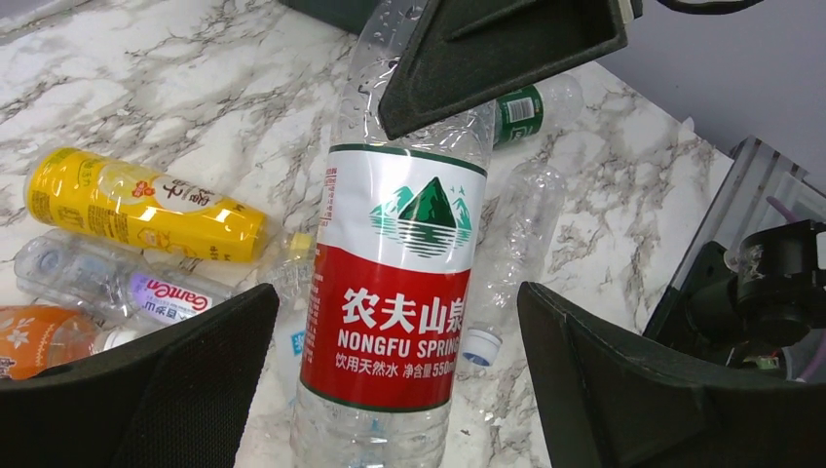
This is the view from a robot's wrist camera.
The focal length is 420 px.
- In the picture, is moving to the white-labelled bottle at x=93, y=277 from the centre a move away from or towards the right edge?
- away from
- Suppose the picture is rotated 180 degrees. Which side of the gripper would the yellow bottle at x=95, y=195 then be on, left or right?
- right
